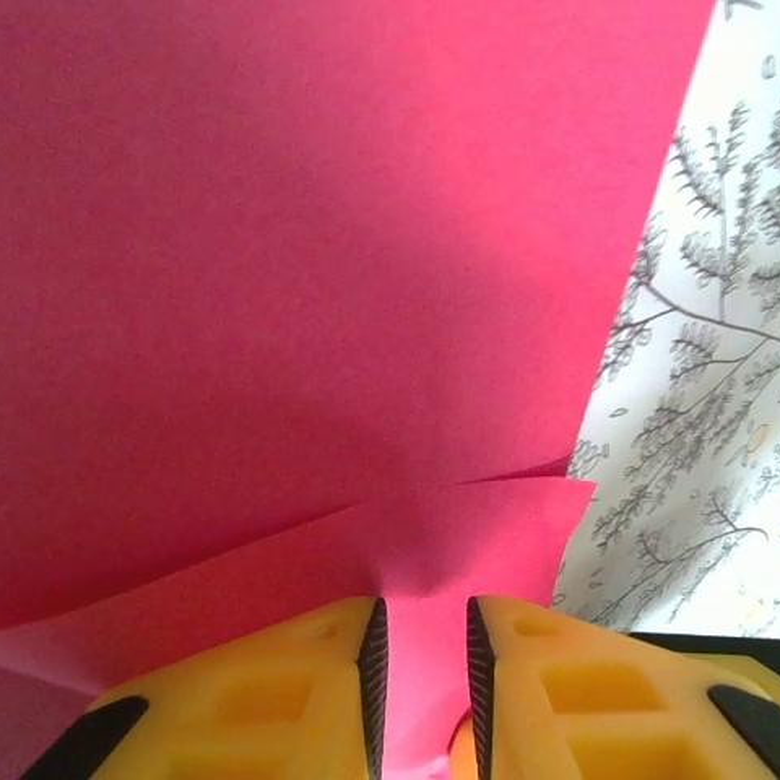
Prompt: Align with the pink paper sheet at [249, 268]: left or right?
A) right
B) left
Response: B)

